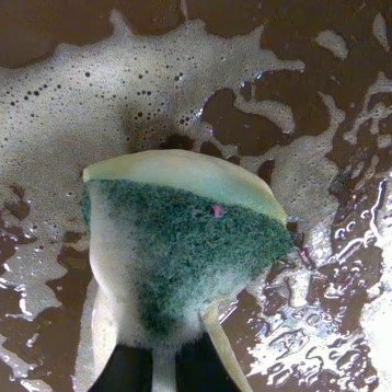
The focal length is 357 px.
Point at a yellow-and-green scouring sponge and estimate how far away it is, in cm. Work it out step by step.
Pixel: (184, 249)
Edge pixels: (161, 150), (208, 306)
Size in pixels = sqrt((208 - 161)**2 + (306 - 150)**2) = 163 px
True size ~ 4.0 cm
Depth = focal length * true size / size in pixels = 357 * 4.0 / 163 = 8.8 cm
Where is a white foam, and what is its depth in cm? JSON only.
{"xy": [4, 140], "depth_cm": 9.9}
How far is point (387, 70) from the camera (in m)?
0.109
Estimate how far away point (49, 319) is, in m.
0.130
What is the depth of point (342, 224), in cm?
13.4
